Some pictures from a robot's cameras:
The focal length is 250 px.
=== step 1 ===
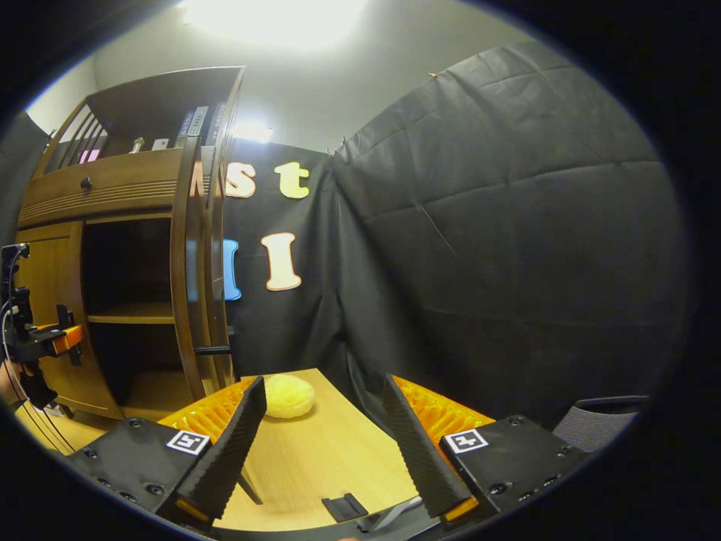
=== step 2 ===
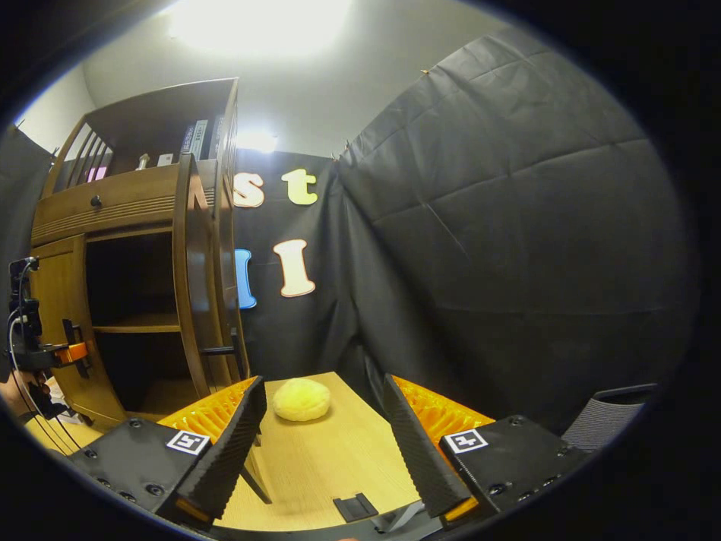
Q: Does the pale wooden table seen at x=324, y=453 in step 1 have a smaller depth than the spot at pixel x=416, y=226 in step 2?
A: yes
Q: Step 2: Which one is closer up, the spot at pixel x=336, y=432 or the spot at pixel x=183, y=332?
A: spot at pixel x=183, y=332
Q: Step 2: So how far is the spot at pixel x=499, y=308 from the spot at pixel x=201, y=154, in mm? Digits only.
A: 958
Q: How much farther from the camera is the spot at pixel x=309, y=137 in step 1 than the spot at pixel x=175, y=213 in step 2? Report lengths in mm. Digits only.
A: 1405
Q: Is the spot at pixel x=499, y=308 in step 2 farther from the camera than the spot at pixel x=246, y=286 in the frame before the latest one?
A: no
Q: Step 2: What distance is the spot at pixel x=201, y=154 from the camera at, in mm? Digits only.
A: 507
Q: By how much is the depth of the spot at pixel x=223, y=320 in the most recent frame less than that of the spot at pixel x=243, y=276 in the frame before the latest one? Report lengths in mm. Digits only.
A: 737
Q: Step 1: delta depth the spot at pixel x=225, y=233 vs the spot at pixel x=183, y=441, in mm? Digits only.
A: 1044
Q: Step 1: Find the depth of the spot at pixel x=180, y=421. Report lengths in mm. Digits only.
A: 65
